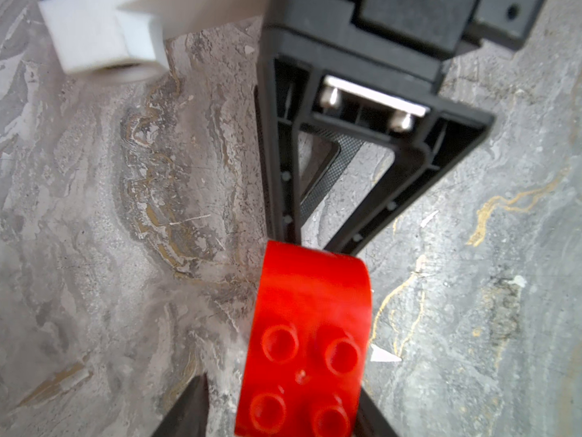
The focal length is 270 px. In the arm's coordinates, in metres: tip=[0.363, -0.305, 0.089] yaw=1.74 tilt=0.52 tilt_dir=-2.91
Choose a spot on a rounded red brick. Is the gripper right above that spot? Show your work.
Rounded red brick: at (304, 344)
Going straight down, the gripper lands at: (272, 385)
Offset right in the image: about 0.009 m
Offset up in the image: about 0.022 m
Image right, in the arm's axes = (cos(yaw), sin(yaw)) = (cos(1.74), sin(1.74)) = (-0.168, 0.986)
Image up, in the arm's axes = (-sin(yaw), cos(yaw)) = (-0.986, -0.168)
Move = offset right * image right + offset up * image up = 0.009 * (-0.168, 0.986) + 0.022 * (-0.986, -0.168) = (-0.023, 0.005) m
New position = tip + move = (0.363, -0.305) + (-0.023, 0.005) = (0.340, -0.300) m
Distance to move = sqrt((-0.023)^2 + 0.005^2) = 0.024 m
Lined up (within 0.02 m)? 0.024 >= 0.02, so no
